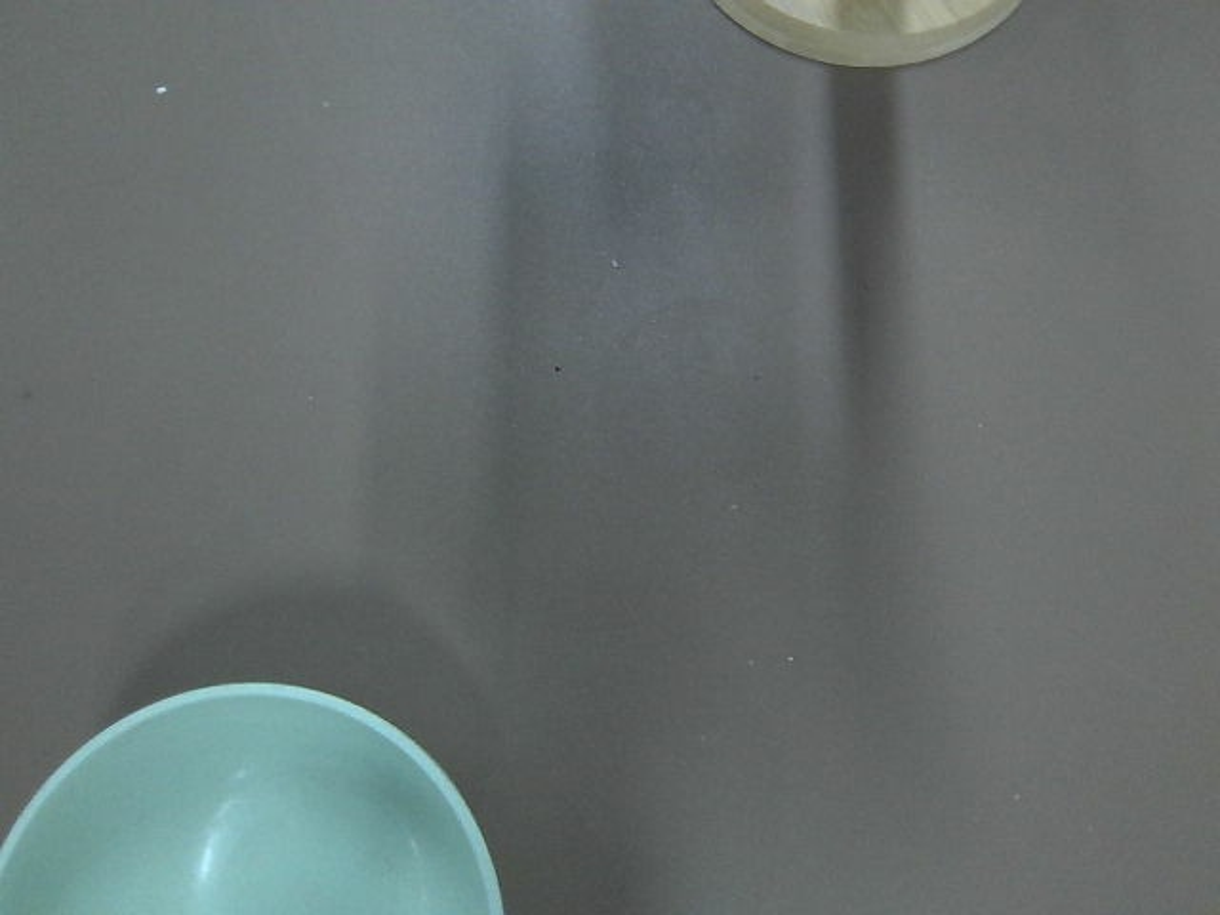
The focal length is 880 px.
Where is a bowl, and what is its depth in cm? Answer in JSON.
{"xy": [243, 799], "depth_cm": 27.6}
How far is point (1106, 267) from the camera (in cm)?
31.7
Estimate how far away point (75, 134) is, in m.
0.325
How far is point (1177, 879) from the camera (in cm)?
27.9
